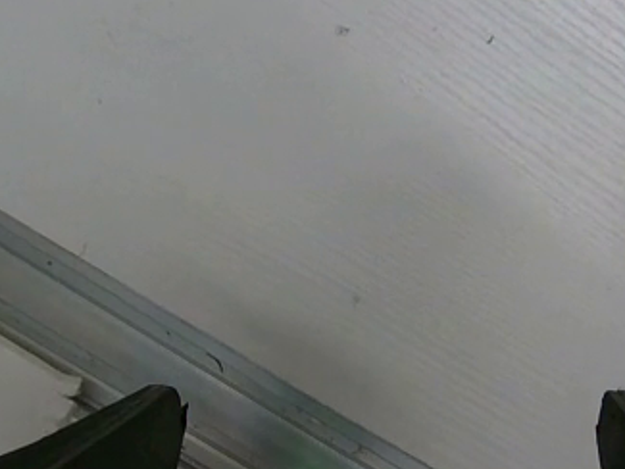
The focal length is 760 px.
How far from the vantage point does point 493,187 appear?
0.974 ft

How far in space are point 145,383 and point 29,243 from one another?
0.076 metres

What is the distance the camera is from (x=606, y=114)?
11.29 inches

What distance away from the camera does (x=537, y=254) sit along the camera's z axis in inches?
11.69

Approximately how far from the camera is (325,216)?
30.9cm

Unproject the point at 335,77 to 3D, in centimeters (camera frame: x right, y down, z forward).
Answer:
(1.0, -6.0, 30.2)

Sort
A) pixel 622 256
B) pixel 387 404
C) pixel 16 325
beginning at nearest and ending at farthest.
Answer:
1. pixel 622 256
2. pixel 387 404
3. pixel 16 325

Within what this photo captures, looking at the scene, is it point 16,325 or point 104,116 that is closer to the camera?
point 104,116

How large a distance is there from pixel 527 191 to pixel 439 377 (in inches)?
3.34

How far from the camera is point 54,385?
32.8 cm

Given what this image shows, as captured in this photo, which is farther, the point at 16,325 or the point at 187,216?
the point at 16,325

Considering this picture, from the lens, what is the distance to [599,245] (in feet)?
0.959

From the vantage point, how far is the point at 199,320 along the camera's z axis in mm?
323

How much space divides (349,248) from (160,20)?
11.4cm

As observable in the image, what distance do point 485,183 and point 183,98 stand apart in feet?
0.405

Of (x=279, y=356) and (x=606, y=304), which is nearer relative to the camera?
(x=606, y=304)

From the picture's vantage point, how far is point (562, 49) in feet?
0.942

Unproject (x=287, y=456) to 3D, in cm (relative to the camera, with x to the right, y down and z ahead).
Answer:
(-1.1, 9.9, 33.2)

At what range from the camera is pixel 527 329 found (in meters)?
0.301

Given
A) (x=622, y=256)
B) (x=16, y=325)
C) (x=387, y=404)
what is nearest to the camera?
(x=622, y=256)

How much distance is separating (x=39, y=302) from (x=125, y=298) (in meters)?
0.040

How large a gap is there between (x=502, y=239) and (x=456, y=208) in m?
0.022

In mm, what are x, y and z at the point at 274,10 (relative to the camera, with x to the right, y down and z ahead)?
(-14, -85, 303)
